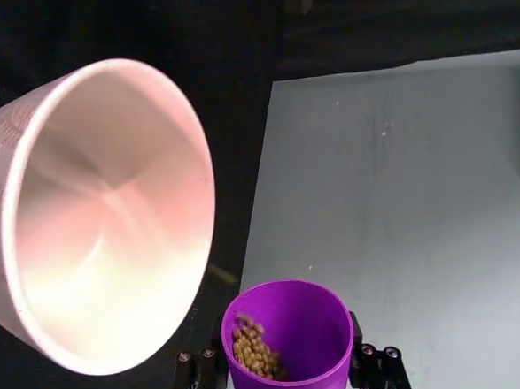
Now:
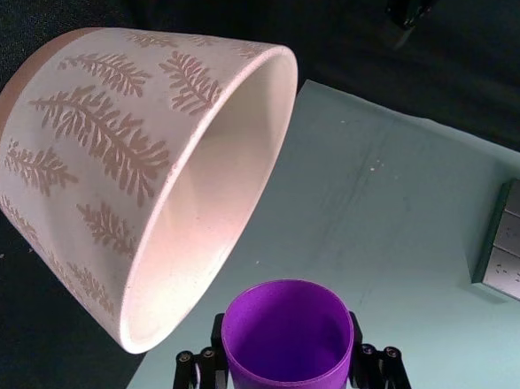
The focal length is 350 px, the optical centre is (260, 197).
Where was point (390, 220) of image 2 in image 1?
[424, 173]
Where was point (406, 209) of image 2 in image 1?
[435, 155]
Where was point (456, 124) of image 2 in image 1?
[447, 52]
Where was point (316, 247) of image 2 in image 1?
[362, 231]
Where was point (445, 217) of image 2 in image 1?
[480, 146]
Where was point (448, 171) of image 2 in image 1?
[463, 101]
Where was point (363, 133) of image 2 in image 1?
[361, 103]
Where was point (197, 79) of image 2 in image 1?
[18, 118]
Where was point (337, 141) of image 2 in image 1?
[339, 123]
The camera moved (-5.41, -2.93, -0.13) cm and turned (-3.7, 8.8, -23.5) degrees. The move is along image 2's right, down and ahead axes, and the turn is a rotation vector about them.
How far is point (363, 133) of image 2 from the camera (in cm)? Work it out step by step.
In image 1: (361, 103)
Lens distortion: small
With the camera's turn undone = (361, 103) rotated by (3.7, -8.8, 23.5) degrees = (340, 120)
Parallax in x = 340 - 363 = -23 px
Pixels from centre = 340 - 260 = 80 px
Depth = (focal length × move right - pixels from centre × move ahead) / parallax = (350 × (-5.41) - 80 × (-0.13)) / (-23) = (-1893.5 - (-10.4)) / (-23) = -1883.1 / (-23) = 81.9 cm
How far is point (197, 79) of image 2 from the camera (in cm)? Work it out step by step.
In image 1: (18, 118)
Lens distortion: small
With the camera's turn undone = (18, 118) rotated by (3.7, -8.8, 23.5) degrees = (-11, -33)
Parallax in x = -11 - 197 = -208 px
Pixels from centre = -11 - 260 = -271 px
Depth = (focal length × move right - pixels from centre × move ahead) / parallax = (350 × (-5.41) - (-271) × (-0.13)) / (-208) = (-1893.5 - 35.23) / (-208) = -1928.73 / (-208) = 9.3 cm
